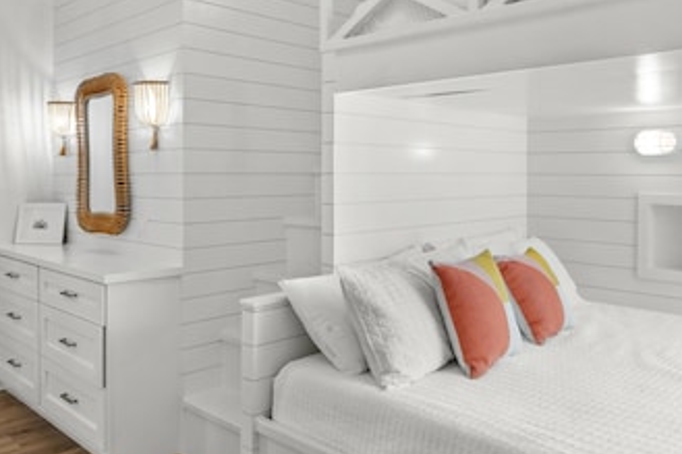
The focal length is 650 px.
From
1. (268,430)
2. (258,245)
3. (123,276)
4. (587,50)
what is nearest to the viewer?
(587,50)

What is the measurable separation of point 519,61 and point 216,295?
1.83 metres

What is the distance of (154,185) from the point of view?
10.2 ft

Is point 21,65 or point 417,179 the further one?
point 21,65

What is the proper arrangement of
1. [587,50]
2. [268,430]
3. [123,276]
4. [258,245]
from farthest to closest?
[258,245] → [123,276] → [268,430] → [587,50]

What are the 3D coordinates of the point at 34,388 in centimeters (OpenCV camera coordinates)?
(-148, 77, 326)

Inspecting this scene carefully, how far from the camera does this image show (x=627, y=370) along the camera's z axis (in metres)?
2.05

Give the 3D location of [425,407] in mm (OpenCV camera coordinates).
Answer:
(232, 482, 1792)

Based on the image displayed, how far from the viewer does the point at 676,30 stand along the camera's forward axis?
1515 mm

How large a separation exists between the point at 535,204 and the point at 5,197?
9.73 ft

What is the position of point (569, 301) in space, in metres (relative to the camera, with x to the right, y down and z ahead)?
(0.92, 0.30, 2.63)

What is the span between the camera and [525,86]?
2.14 metres

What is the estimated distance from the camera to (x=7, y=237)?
3811 millimetres

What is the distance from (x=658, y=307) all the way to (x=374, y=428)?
70.0 inches

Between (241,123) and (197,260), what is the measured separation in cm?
69

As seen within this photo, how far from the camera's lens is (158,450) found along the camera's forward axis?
289cm

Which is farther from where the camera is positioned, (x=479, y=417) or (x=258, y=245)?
(x=258, y=245)

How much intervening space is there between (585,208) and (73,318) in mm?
2447

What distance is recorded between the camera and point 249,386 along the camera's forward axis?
85.4 inches

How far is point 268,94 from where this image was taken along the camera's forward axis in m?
3.26

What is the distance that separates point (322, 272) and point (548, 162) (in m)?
1.45

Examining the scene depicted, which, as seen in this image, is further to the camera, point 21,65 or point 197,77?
point 21,65

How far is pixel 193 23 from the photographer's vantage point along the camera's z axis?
2928 mm
